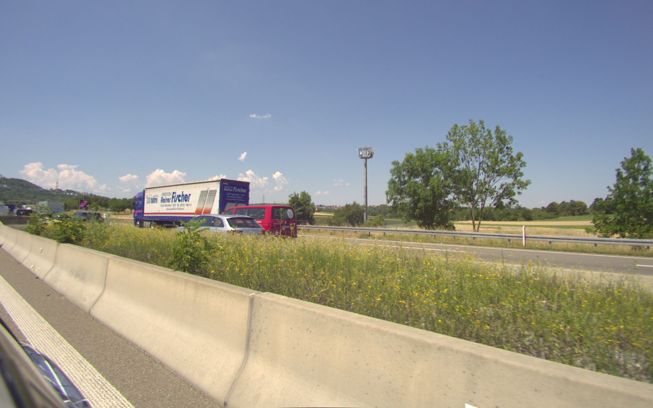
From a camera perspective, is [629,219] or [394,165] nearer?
[629,219]

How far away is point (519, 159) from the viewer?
2292 centimetres

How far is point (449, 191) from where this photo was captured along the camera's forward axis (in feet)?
87.2

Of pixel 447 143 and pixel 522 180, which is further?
pixel 447 143

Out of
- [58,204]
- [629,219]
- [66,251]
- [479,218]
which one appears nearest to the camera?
[66,251]

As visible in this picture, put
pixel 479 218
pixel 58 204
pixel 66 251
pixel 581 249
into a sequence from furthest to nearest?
pixel 58 204
pixel 479 218
pixel 581 249
pixel 66 251

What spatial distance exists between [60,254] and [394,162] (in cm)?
2425

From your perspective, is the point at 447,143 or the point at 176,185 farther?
the point at 176,185

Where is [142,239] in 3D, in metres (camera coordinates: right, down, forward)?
(-3.90, 0.77, 7.39)

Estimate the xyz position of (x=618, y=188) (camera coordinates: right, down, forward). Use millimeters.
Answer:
(16821, -777, 19243)

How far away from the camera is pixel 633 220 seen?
18.7m

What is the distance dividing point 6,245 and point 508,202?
27.0 meters

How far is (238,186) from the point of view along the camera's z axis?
24729 mm

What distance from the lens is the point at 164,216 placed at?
99.3 feet

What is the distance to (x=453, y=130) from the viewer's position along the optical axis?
24.7 metres

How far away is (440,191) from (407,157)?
3593 millimetres

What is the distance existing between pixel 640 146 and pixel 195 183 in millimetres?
28803

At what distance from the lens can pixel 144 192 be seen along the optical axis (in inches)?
1334

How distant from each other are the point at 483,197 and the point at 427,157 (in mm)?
5192

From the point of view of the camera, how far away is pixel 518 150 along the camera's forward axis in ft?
75.7

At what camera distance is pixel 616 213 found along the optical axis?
1857 centimetres

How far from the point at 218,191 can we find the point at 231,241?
1914 cm

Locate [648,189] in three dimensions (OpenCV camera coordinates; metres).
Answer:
(17.15, -0.68, 17.82)
